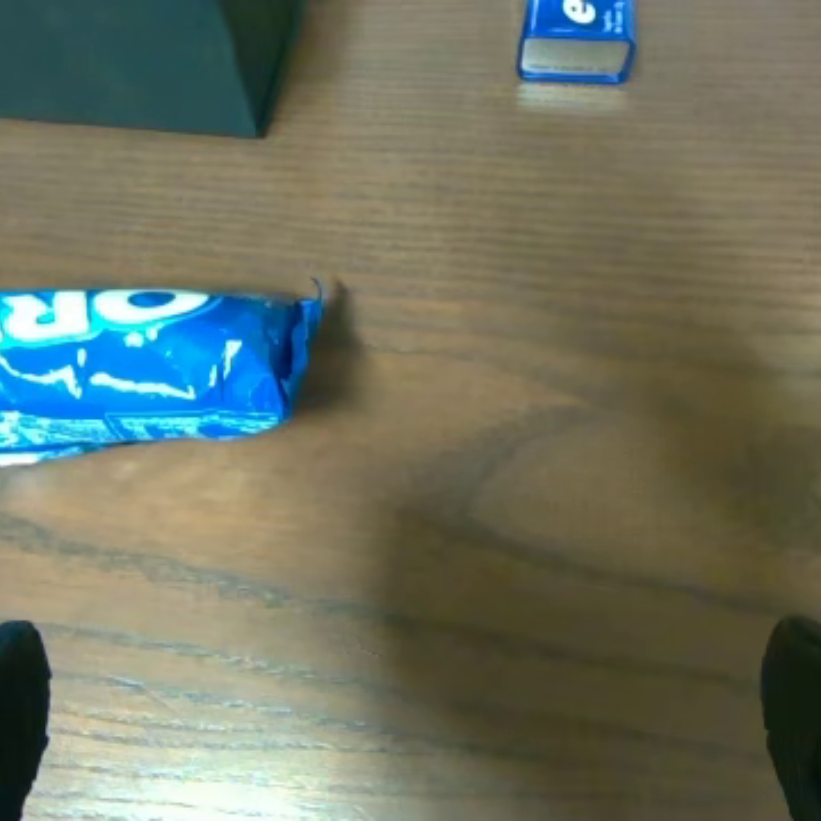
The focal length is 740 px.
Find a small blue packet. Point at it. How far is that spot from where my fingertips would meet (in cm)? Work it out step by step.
Where the fingertips would meet: at (393, 679), depth ≈ 9.5 cm
Small blue packet: at (575, 49), depth ≈ 25.1 cm
Forward = object depth − fingertip depth = 25.1 − 9.5 = 15.6 cm
Right of the fingertips ≈ 6.2 cm
Down from the fingertips ≈ -15.7 cm
Straight-line distance = √(forward² + right² + down²) = √(15.6² + 6.2² + (-15.7)²) = 23.0 cm
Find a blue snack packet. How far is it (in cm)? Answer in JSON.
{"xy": [19, 377], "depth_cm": 18.3}
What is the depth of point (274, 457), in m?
0.217
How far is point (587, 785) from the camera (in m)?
0.181
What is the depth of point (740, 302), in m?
0.229
